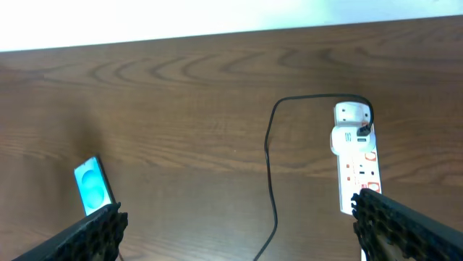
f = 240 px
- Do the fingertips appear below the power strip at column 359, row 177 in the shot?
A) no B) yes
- B)
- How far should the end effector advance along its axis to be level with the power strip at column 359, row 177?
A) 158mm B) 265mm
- B)
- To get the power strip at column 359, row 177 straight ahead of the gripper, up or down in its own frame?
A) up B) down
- B)
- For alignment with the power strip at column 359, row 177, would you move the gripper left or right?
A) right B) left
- A)
